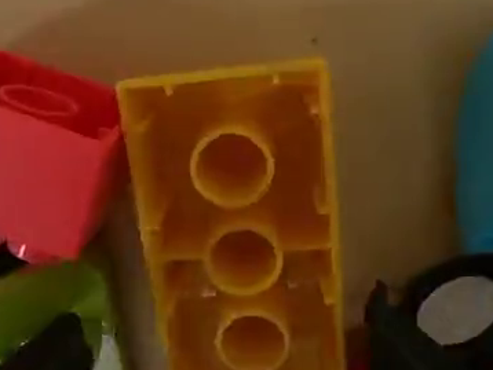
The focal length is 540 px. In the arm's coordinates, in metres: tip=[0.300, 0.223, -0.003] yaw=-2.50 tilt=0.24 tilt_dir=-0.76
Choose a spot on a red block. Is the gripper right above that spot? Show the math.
Red block: pixel (2, 153)
Spot straight below the gripper: (228, 339)
Error right in the picture ≈ -0.032 m
Error up in the picture ≈ 0.036 m
Picture right, in the arm's axes = (cos(yaw), sin(yaw)) = (cos(-2.50), sin(-2.50)) = (-0.801, -0.598)
Picture up, in the arm's axes = (-sin(yaw), cos(yaw)) = (0.598, -0.801)
Move = error right · picture right + error up · picture up = -0.032 · (-0.801, -0.598) + 0.036 · (0.598, -0.801) = (0.047, -0.010) m
New position = tip + move = (0.300, 0.223) + (0.047, -0.010) = (0.347, 0.213) m
Distance to move = √(0.047² + (-0.010)²) = 0.048 m
Lined up (within 0.02 m)? 0.048 ≥ 0.02, so no
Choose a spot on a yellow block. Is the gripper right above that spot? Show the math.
Yellow block: pixel (248, 248)
Spot straight below the gripper: (228, 339)
Error right in the picture ≈ 0.003 m
Error up in the picture ≈ 0.016 m
Picture right, in the arm's axes = (cos(yaw), sin(yaw)) = (cos(-2.50), sin(-2.50)) = (-0.801, -0.598)
Picture up, in the arm's axes = (-sin(yaw), cos(yaw)) = (0.598, -0.801)
Move = error right · picture right + error up · picture up = 0.003 · (-0.801, -0.598) + 0.016 · (0.598, -0.801) = (0.007, -0.015) m
New position = tip + move = (0.300, 0.223) + (0.007, -0.015) = (0.307, 0.208) m
Distance to move = √(0.007² + (-0.015)²) = 0.017 m
Lined up (within 0.02 m)? 0.017 < 0.02, so yes
